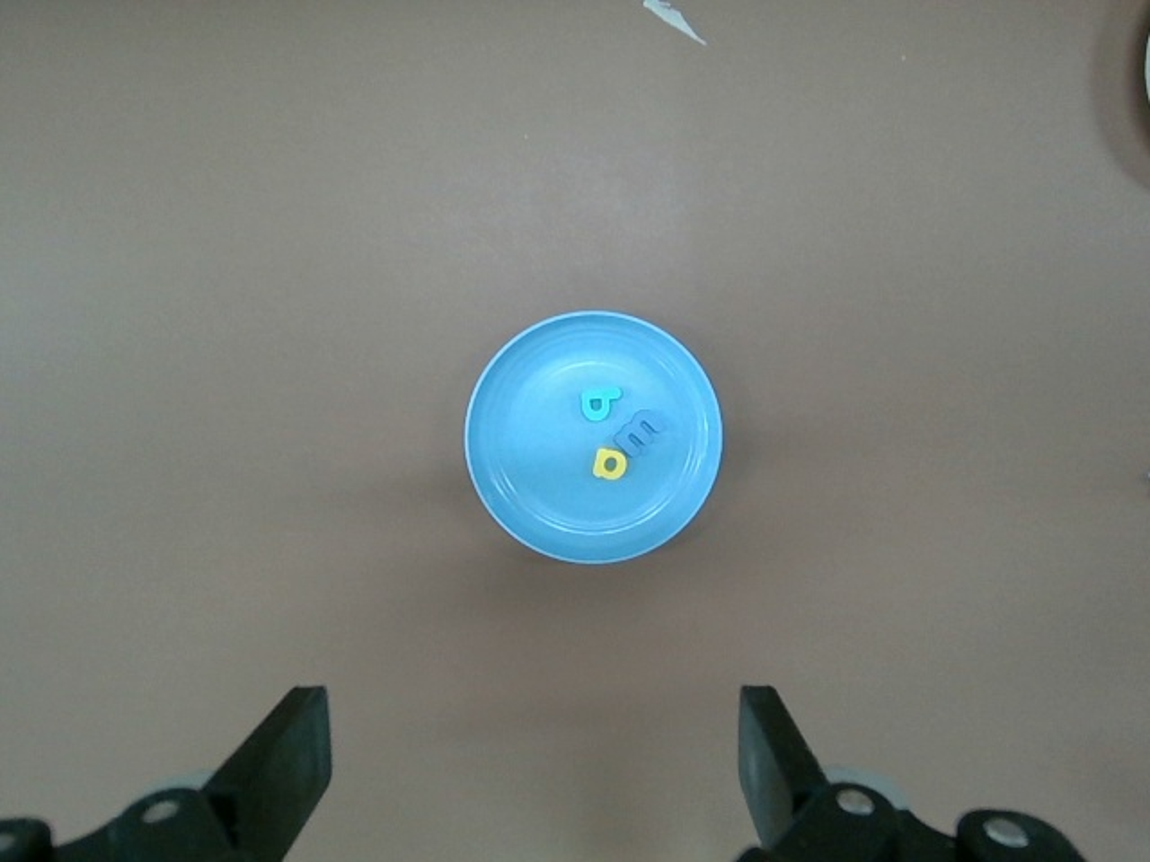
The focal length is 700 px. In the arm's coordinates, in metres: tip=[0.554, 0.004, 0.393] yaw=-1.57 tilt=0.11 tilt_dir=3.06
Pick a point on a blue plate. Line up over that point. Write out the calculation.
Blue plate: pixel (593, 435)
Spot straight below the gripper: (572, 418)
Error right in the picture ≈ 0.017 m
Error up in the picture ≈ -0.014 m
Picture right, in the arm's axes = (cos(yaw), sin(yaw)) = (cos(-1.57), sin(-1.57)) = (0.001, -1.000)
Picture up, in the arm's axes = (-sin(yaw), cos(yaw)) = (1.000, 0.001)
Move = error right * picture right + error up * picture up = 0.017 * (0.001, -1.000) + (-0.014) * (1.000, 0.001) = (-0.014, -0.017) m
Goal = tip + move = (0.554, 0.004) + (-0.014, -0.017) = (0.540, -0.013) m
Distance to move = sqrt((-0.014)^2 + (-0.017)^2) = 0.022 m
Lined up already (within 0.02 m)? 0.022 >= 0.02, so no
